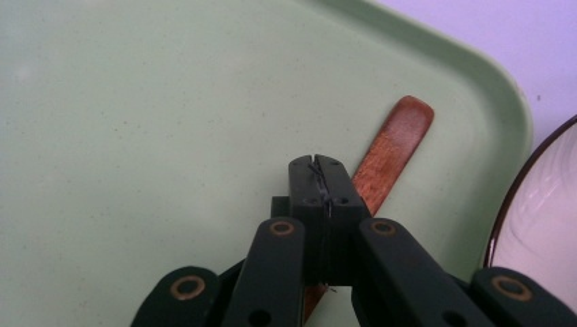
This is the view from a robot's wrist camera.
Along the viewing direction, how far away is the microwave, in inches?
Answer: I don't see a microwave.
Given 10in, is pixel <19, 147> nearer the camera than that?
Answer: Yep
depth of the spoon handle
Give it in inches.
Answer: Roughly 4.6in
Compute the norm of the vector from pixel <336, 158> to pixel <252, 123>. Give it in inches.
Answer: Roughly 1.5in
